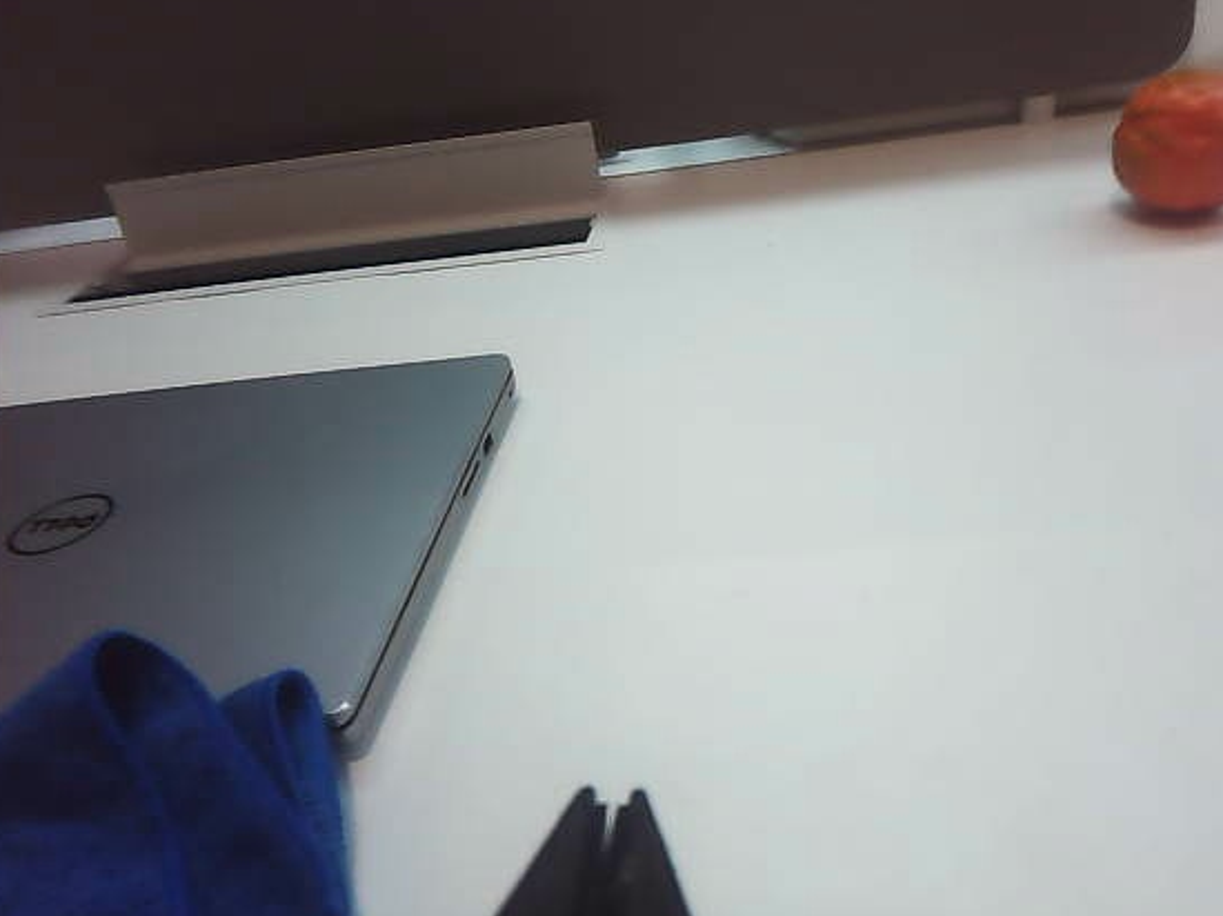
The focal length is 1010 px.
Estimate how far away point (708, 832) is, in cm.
26.1
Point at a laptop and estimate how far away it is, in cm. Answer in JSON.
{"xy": [263, 525], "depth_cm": 38.2}
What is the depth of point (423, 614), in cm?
35.1
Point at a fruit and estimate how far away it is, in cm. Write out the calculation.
Location: (1192, 132)
Opposite edges: (1191, 70), (1191, 212)
Size in pixels = 212 - 70 = 142 px
Physical size ≈ 7.2 cm
Distance = focal length × physical size / size in pixels = 1010 × 7.2 / 142 = 51.2 cm
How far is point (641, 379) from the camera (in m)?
0.484
